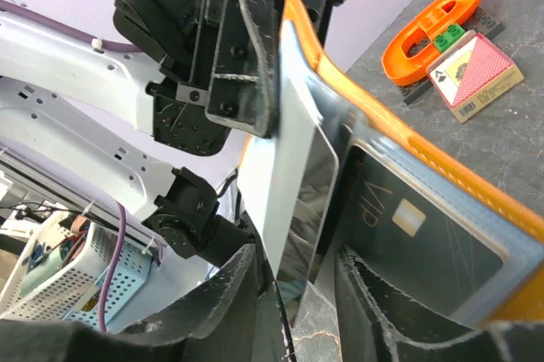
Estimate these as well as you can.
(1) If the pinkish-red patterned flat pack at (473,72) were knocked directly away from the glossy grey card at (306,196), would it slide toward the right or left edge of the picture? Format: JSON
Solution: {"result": "right"}
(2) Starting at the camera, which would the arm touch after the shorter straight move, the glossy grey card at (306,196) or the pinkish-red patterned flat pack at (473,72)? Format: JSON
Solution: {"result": "the glossy grey card"}
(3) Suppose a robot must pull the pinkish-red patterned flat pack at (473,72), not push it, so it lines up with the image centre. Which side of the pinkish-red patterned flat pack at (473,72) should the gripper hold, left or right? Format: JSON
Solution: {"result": "left"}
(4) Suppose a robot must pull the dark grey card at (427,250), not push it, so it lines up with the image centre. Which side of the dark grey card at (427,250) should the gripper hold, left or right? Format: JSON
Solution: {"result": "left"}
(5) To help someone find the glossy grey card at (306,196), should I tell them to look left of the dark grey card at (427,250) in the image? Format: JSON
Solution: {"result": "yes"}
